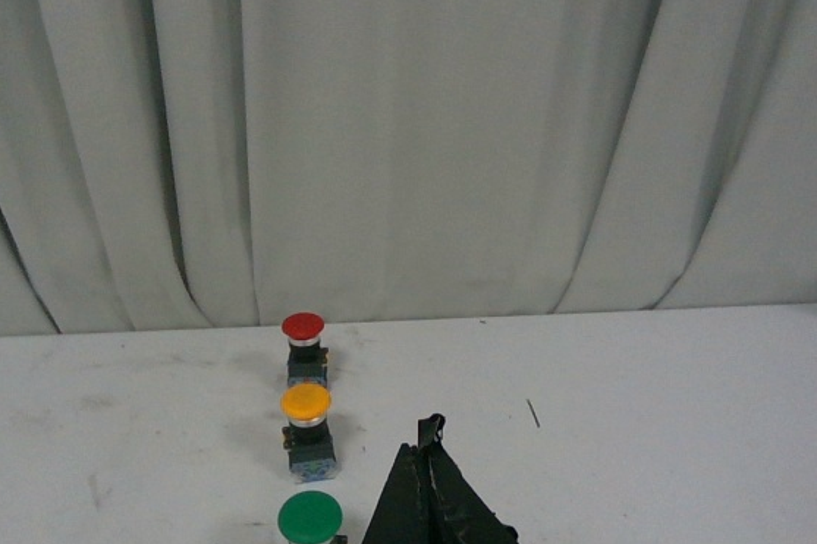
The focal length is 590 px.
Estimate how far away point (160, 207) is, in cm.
55.6
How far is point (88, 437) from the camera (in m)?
0.525
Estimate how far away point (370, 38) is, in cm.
48.2
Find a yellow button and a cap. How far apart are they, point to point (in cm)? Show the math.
Yellow button: at (307, 401), depth: about 43.8 cm
Cap: at (310, 515), depth: about 34.7 cm
Offset in the image plane: about 5.7 cm
Depth offset = 43.8 - 34.7 = 9.1 cm
Straight-line distance = sqrt(offset in the image plane^2 + depth offset^2) = sqrt(5.7^2 + 9.1^2) = 10.7 cm
